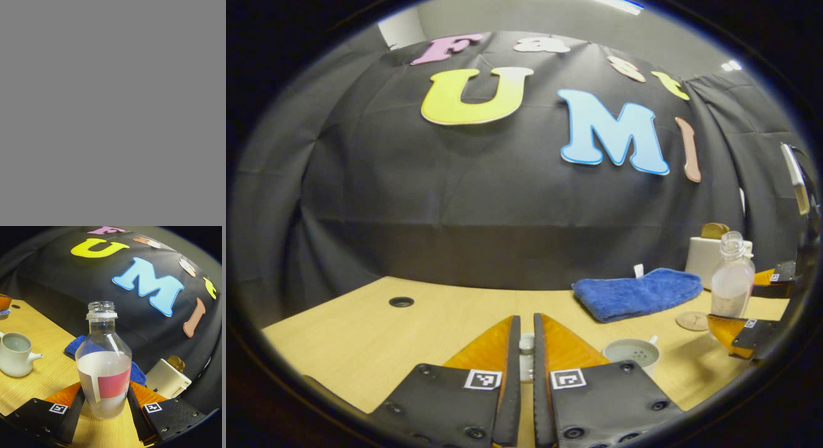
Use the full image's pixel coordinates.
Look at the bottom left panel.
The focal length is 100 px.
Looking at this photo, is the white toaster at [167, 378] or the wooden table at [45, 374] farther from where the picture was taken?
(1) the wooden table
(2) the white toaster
(2) the white toaster
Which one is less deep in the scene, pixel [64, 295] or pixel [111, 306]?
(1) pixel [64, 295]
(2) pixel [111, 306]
(2) pixel [111, 306]
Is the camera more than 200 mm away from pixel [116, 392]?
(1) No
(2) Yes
(1) No
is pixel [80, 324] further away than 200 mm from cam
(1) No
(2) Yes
(2) Yes
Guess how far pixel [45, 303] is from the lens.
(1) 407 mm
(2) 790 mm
(1) 407 mm
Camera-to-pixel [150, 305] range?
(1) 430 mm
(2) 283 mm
(1) 430 mm
